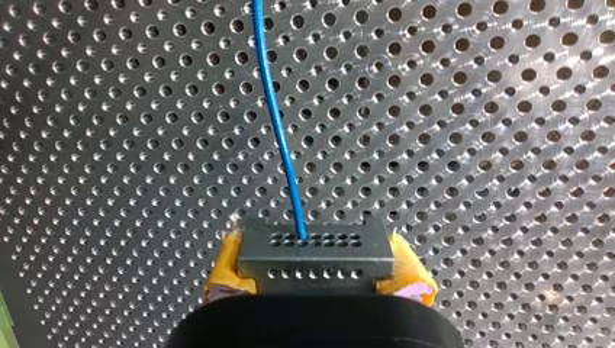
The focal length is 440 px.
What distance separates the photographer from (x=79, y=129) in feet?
1.112

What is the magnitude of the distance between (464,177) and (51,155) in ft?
1.055

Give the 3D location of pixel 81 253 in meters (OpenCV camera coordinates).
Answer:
(-0.205, 0.060, 0.396)

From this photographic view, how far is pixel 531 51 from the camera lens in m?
0.262

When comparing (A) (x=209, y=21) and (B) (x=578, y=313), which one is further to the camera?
(B) (x=578, y=313)

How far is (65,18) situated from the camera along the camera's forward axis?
0.302m

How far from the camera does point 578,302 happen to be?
0.331m

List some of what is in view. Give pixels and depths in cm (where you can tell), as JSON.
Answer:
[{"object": "blue cable", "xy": [277, 115]}, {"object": "perforated table", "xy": [492, 158], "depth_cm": 29.4}, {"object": "grey connector", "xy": [315, 253], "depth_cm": 11.5}]

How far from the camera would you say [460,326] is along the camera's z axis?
14.17 inches

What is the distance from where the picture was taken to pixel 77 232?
0.386m

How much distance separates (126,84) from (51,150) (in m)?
0.095

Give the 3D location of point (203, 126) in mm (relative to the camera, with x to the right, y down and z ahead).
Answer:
(-77, -43, 320)

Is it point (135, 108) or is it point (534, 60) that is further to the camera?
point (135, 108)

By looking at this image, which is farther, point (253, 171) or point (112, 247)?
point (112, 247)

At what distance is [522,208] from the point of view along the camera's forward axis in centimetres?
30.6

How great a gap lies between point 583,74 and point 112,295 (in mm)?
416

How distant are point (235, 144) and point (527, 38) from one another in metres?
0.202

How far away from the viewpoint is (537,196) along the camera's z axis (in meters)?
0.300
